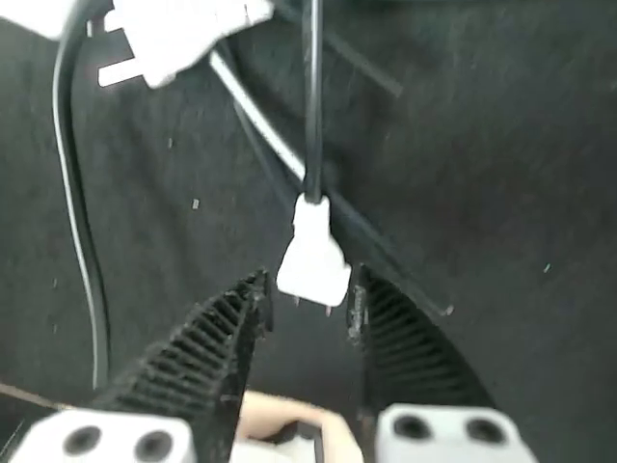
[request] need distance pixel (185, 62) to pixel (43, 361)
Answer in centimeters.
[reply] I'd say 14.8 cm.
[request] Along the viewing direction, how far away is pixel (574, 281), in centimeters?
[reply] I'd say 15.7 cm.
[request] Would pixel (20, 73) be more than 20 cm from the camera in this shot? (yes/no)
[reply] No
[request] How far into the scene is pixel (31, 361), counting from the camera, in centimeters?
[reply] Its depth is about 18.9 cm.
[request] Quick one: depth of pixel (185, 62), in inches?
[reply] Looks like 4.5 in.
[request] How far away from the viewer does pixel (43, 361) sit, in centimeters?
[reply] Around 18.8 cm.
